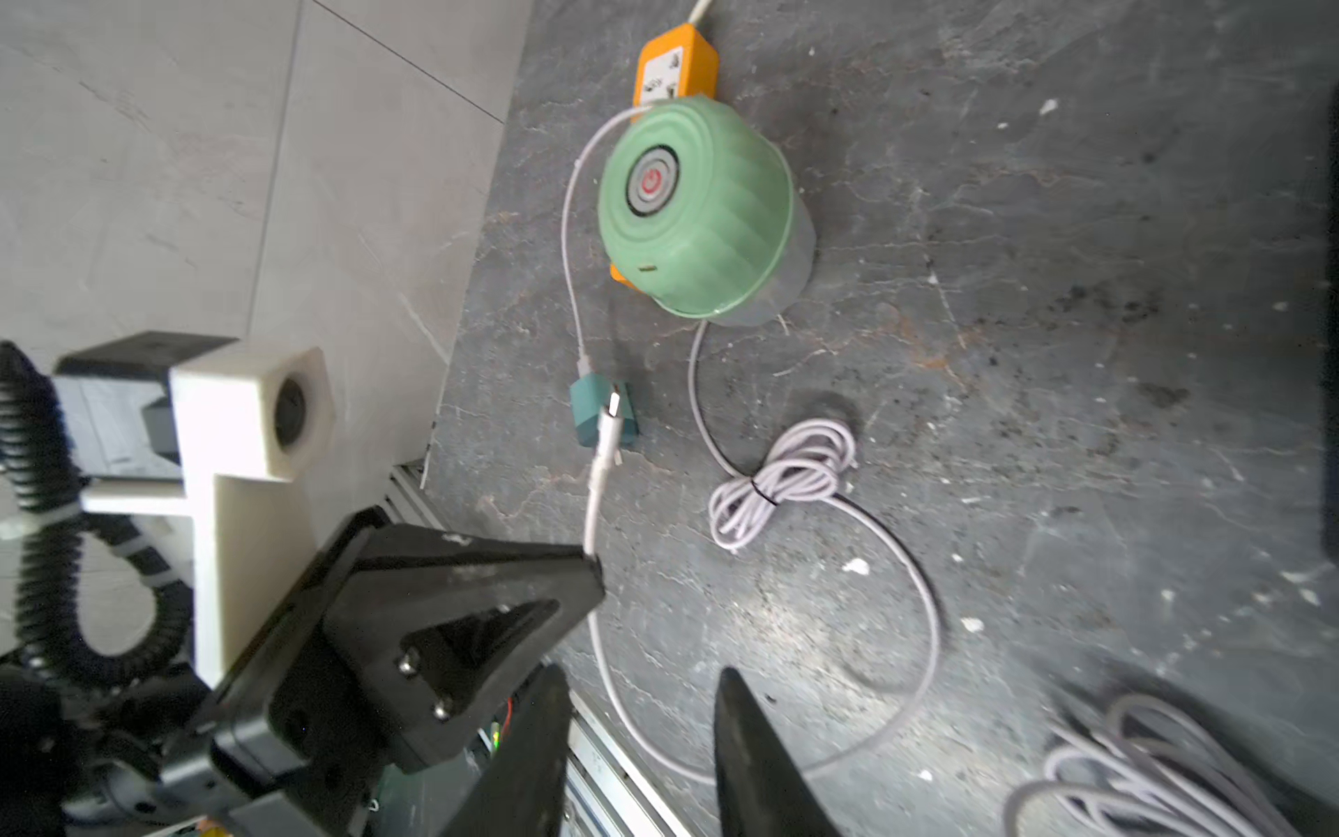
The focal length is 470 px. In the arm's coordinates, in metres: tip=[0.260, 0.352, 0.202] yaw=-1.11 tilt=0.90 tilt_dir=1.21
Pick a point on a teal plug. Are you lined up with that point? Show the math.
Teal plug: at (593, 388)
Where the gripper would land if lowered straight down: (892, 574)
Error right in the picture ≈ -0.178 m
Error up in the picture ≈ 0.107 m
Picture right, in the arm's axes = (cos(yaw), sin(yaw)) = (cos(-1.11), sin(-1.11)) = (0.445, -0.896)
Picture up, in the arm's axes = (-sin(yaw), cos(yaw)) = (0.896, 0.445)
Move = error right * picture right + error up * picture up = -0.178 * (0.445, -0.896) + 0.107 * (0.896, 0.445) = (0.017, 0.207) m
Goal = tip + move = (0.260, 0.352) + (0.017, 0.207) = (0.277, 0.559) m
Distance to move = sqrt(0.017^2 + 0.207^2) = 0.208 m
Lined up (within 0.02 m)? 0.208 >= 0.02, so no
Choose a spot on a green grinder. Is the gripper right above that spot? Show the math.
Green grinder: at (704, 216)
Where the gripper would land if lowered straight down: (892, 574)
Error right in the picture ≈ -0.033 m
Error up in the picture ≈ 0.141 m
Picture right, in the arm's axes = (cos(yaw), sin(yaw)) = (cos(-1.11), sin(-1.11)) = (0.445, -0.896)
Picture up, in the arm's axes = (-sin(yaw), cos(yaw)) = (0.896, 0.445)
Move = error right * picture right + error up * picture up = -0.033 * (0.445, -0.896) + 0.141 * (0.896, 0.445) = (0.112, 0.092) m
Goal = tip + move = (0.260, 0.352) + (0.112, 0.092) = (0.372, 0.444) m
Distance to move = sqrt(0.112^2 + 0.092^2) = 0.145 m
Lined up (within 0.02 m)? 0.145 >= 0.02, so no
